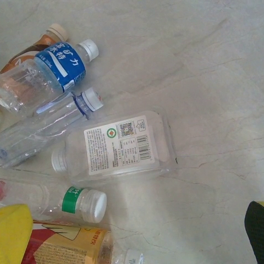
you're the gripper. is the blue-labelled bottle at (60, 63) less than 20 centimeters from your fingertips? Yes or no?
No.

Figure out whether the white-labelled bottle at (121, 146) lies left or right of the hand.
To grasp the white-labelled bottle at (121, 146), the jaws have to slide left.

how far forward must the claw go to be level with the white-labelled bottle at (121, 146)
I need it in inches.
Along the gripper's pointing direction, the white-labelled bottle at (121, 146) lies ahead of the fingertips by 6.5 inches.

